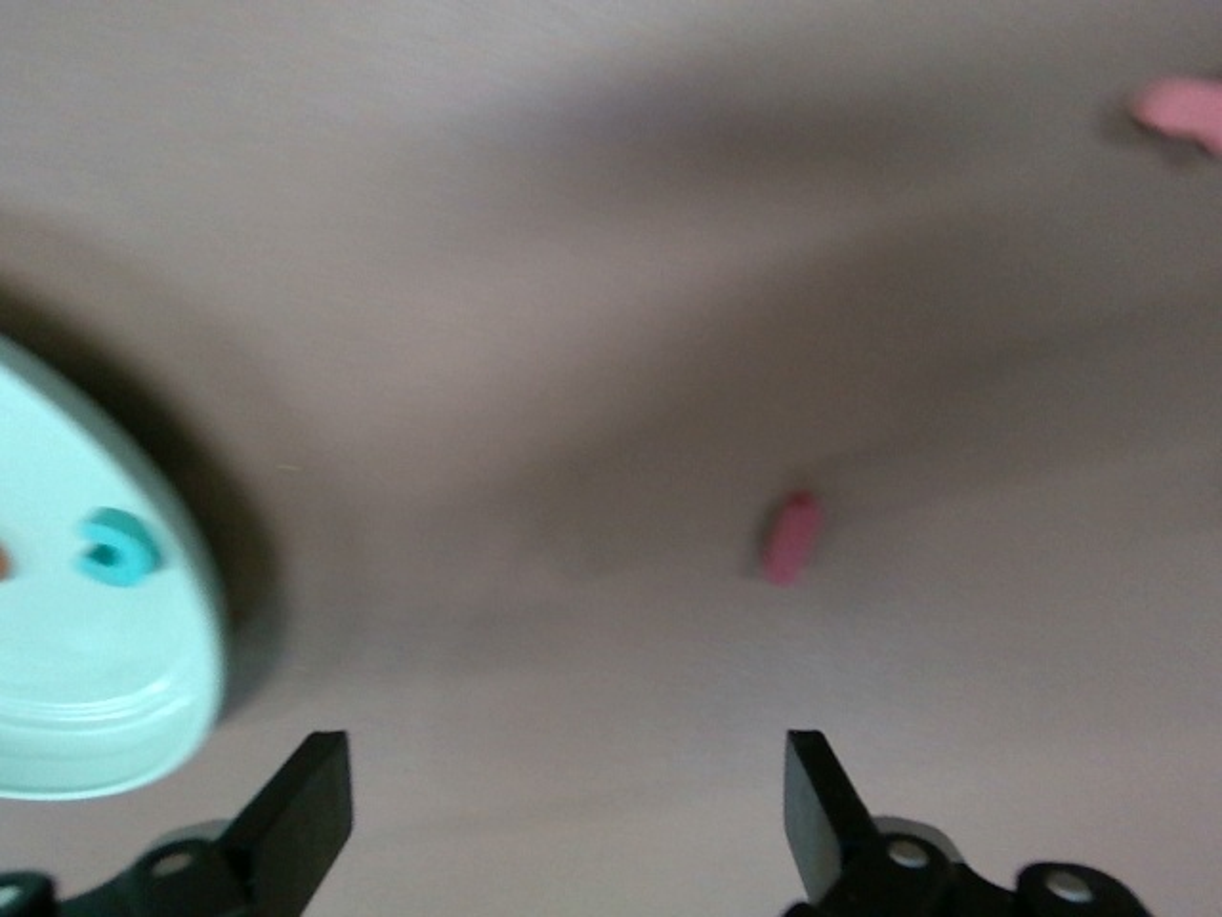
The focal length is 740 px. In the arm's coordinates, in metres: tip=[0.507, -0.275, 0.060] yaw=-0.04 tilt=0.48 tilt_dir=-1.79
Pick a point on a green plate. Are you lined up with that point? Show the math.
Green plate: pixel (111, 625)
Where the gripper would land: (601, 556)
Offset right in the picture ≈ -0.161 m
Offset up in the picture ≈ -0.029 m
Picture right, in the arm's axes = (cos(yaw), sin(yaw)) = (cos(-0.04), sin(-0.04)) = (0.999, -0.040)
Picture up, in the arm's axes = (-sin(yaw), cos(yaw)) = (0.040, 0.999)
Move = offset right · picture right + offset up · picture up = -0.161 · (0.999, -0.040) + (-0.029) · (0.040, 0.999) = (-0.162, -0.023) m
Goal = tip + move = (0.507, -0.275) + (-0.162, -0.023) = (0.345, -0.298) m
Length of the move = √((-0.162)² + (-0.023)²) = 0.164 m
Lined up (within 0.02 m)? 0.164 ≥ 0.02, so no
